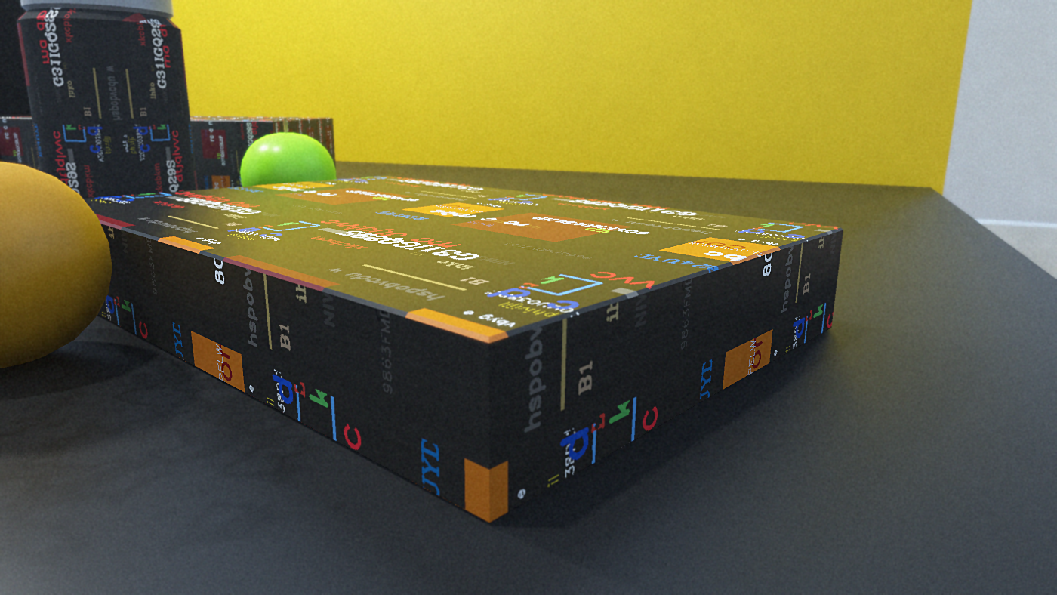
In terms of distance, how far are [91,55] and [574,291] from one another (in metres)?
0.317

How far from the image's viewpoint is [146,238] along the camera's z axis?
22.1cm

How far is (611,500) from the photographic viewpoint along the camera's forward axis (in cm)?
14.4

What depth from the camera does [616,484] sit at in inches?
5.94

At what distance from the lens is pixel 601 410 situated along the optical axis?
15.6 cm

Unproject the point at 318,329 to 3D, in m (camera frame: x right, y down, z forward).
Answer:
(-0.047, 0.007, 0.163)

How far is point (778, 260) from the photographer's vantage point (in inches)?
8.36

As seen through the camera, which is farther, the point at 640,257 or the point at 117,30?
the point at 117,30

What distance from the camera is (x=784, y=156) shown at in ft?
2.589

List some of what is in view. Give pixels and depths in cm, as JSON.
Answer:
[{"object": "box", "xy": [465, 315], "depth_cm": 13.9}]

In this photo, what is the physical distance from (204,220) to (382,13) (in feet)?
2.482

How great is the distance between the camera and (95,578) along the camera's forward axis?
11.9cm

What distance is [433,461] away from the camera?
143 millimetres

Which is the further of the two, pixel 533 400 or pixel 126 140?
pixel 126 140

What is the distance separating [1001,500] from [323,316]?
0.145 metres

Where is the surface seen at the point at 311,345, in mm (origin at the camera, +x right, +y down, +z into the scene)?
(-49, 11, 167)

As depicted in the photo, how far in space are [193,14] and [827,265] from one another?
3.430 ft

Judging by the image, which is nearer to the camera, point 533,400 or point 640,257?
point 533,400
